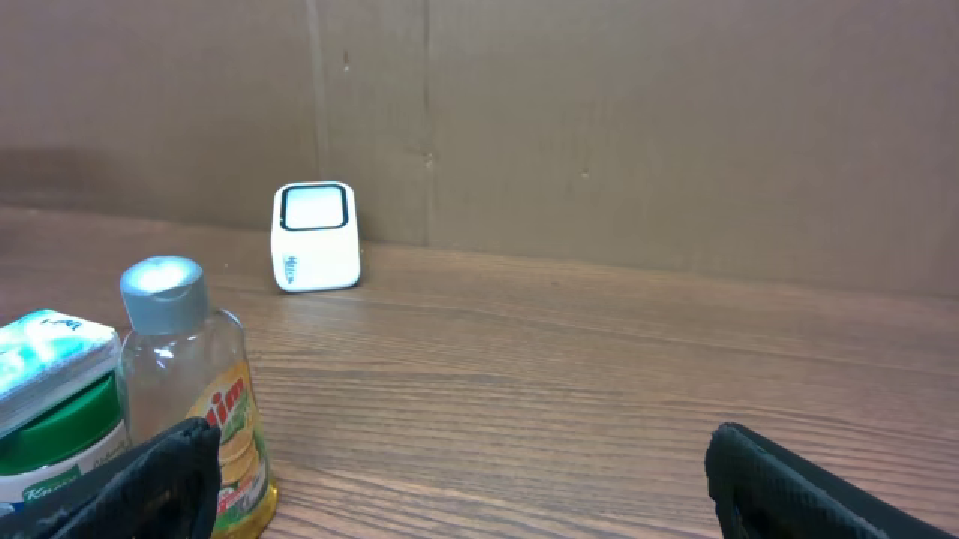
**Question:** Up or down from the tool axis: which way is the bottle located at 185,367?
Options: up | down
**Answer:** down

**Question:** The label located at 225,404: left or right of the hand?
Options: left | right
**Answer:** left

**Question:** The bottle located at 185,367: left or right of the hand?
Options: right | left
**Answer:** left

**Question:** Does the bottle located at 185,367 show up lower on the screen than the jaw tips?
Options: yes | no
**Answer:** no

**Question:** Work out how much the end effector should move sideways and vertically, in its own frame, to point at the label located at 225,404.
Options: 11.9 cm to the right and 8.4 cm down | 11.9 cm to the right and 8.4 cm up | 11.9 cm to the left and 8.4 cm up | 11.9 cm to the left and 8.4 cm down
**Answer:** 11.9 cm to the left and 8.4 cm down

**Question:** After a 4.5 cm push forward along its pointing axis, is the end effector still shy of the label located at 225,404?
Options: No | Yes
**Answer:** Yes

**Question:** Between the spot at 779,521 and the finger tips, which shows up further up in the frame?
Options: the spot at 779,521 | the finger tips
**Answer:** the finger tips

